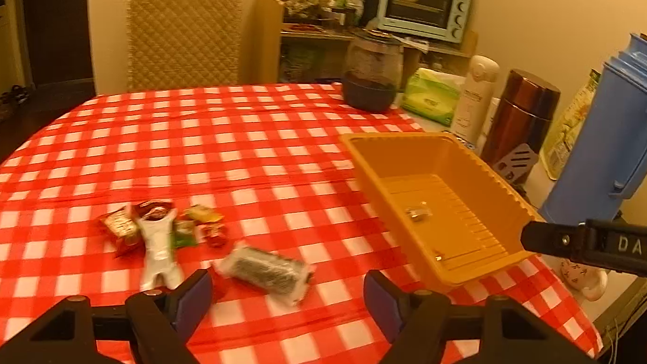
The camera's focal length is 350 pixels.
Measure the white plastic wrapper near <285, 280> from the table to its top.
The white plastic wrapper near <285, 280> stands 21 mm high.
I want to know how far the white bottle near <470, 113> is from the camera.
The depth at the white bottle near <470, 113> is 626 mm.
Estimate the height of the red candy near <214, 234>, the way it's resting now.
The red candy near <214, 234> stands 15 mm high.
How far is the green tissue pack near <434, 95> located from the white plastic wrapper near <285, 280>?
The green tissue pack near <434, 95> and the white plastic wrapper near <285, 280> are 603 mm apart.
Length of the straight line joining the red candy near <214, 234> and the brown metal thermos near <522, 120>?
A straight line from the red candy near <214, 234> to the brown metal thermos near <522, 120> would be 543 mm long.
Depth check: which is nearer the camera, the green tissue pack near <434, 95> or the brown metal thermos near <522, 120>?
Comparing the green tissue pack near <434, 95> with the brown metal thermos near <522, 120>, the nearer to the camera is the brown metal thermos.
